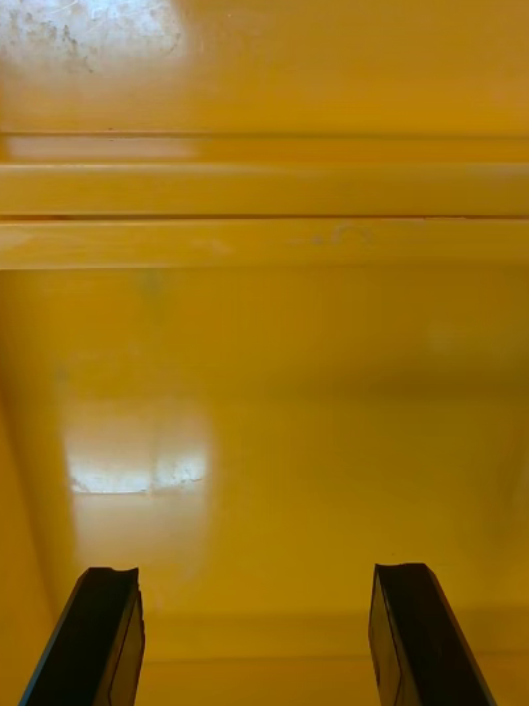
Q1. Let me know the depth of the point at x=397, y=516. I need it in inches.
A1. 11.1

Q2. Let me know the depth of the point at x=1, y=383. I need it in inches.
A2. 9.6

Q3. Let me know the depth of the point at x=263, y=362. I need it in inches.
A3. 9.5

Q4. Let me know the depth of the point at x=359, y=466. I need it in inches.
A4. 10.5

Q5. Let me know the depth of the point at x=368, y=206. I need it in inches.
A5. 5.9

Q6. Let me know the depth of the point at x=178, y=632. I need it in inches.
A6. 12.4

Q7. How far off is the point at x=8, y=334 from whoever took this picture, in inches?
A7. 9.2

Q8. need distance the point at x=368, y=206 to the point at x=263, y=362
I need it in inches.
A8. 4.3

